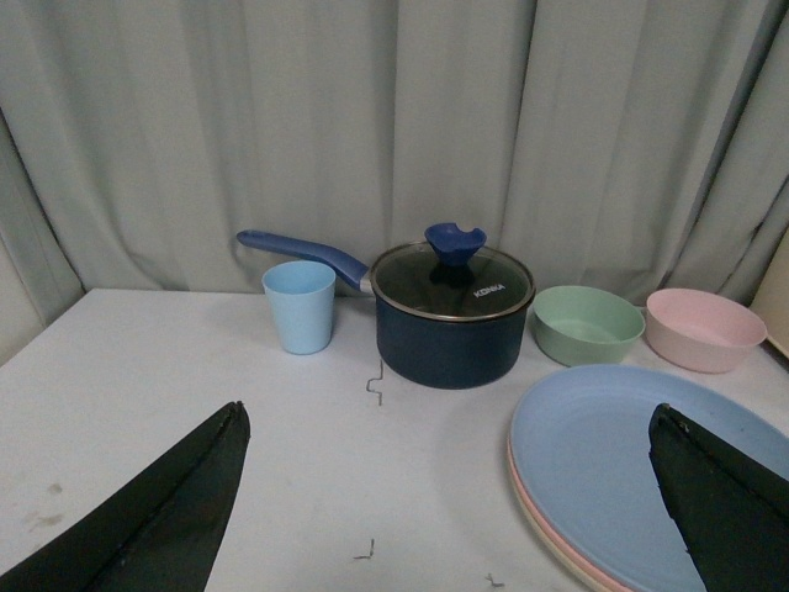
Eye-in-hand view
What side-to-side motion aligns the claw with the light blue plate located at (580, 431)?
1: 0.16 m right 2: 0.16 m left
1
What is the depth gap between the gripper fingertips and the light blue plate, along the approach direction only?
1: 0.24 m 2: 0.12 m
1
